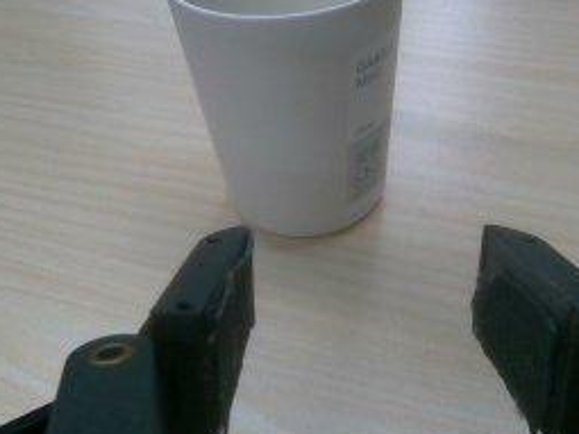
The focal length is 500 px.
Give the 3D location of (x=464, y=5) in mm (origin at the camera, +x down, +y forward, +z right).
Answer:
(-147, 339, 122)

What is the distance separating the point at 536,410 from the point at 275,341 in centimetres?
11.2

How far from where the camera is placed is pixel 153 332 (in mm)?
71

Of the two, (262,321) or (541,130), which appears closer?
(262,321)

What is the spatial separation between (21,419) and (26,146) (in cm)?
24.0

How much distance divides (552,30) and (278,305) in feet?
0.851

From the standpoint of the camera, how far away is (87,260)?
21.3 centimetres

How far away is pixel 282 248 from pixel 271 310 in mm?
30

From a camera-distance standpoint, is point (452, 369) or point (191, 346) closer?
point (191, 346)

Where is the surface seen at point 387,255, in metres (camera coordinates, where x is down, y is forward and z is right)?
(0.016, 0.198, 0.040)

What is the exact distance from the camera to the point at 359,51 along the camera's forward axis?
14.7 centimetres

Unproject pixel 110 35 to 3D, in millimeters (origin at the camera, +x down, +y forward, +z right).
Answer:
(-126, 353, -123)

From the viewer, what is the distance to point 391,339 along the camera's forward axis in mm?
172

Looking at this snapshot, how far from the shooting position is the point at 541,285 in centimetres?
7.5

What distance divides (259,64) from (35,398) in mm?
134

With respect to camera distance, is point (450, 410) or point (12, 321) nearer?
point (450, 410)

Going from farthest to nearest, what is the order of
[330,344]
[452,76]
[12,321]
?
[452,76] > [12,321] > [330,344]

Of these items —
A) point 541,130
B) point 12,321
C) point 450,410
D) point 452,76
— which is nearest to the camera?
point 450,410

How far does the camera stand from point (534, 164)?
8.83 inches

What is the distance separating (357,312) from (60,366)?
0.355ft

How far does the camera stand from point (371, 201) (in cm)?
20.5

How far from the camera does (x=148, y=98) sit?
293 millimetres

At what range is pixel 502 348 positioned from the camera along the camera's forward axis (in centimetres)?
8.6
